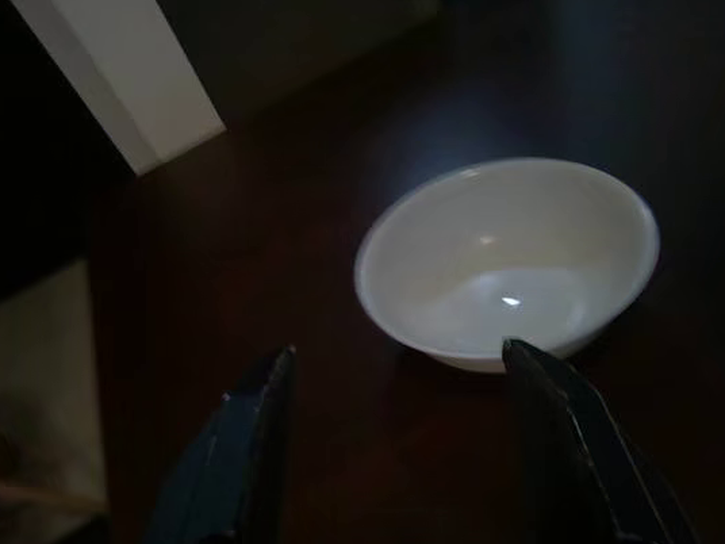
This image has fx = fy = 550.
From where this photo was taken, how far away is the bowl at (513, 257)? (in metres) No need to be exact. Around 0.31m.
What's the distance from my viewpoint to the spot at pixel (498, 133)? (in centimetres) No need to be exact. Around 43cm.
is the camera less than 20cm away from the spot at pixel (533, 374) Yes.
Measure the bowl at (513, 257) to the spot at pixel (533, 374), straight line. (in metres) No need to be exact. Around 0.23m.
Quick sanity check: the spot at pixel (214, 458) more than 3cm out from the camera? Yes.
